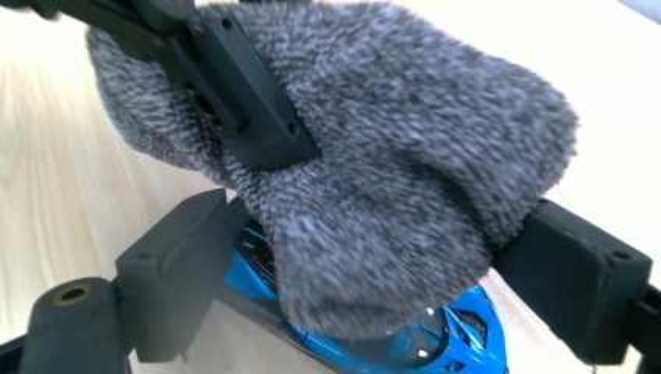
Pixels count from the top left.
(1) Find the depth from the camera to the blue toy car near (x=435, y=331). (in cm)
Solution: 15 centimeters
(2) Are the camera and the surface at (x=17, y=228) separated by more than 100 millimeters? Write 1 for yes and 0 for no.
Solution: 1
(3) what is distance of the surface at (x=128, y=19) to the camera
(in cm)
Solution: 6 centimeters
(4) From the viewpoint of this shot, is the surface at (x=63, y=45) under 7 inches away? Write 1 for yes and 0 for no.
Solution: 0
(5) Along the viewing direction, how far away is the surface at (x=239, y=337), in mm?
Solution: 170 millimeters
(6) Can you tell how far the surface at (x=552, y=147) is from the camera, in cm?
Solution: 8 centimeters
